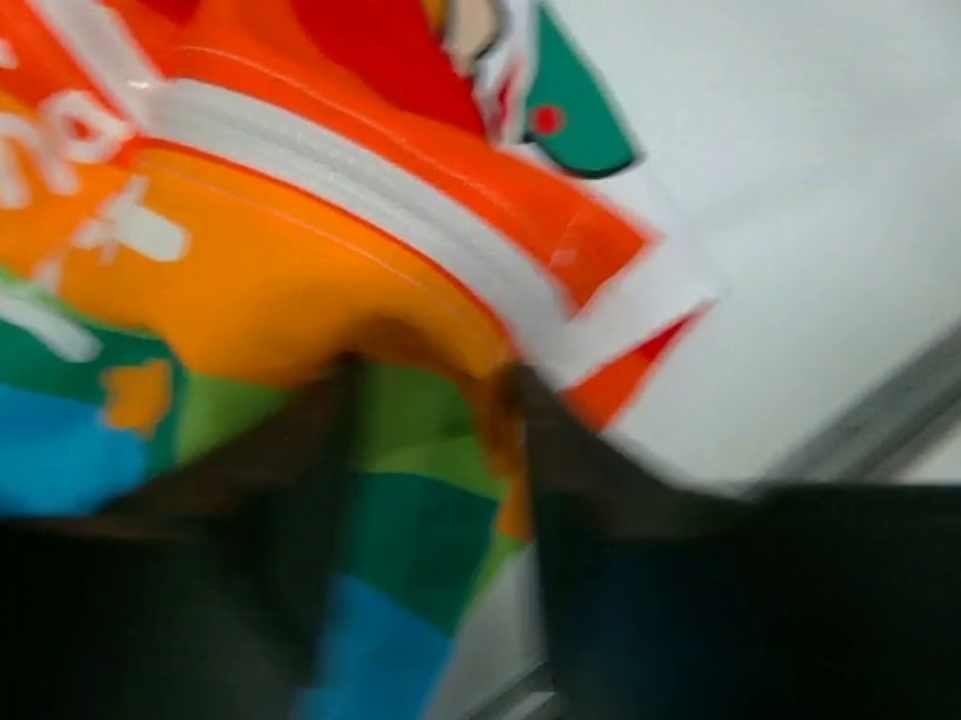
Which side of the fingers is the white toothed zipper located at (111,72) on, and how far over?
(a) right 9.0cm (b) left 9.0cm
(b)
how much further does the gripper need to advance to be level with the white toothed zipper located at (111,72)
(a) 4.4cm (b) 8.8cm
(b)
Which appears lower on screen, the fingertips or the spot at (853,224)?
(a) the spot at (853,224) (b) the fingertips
(b)
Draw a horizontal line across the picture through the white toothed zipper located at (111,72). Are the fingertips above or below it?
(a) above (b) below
(b)
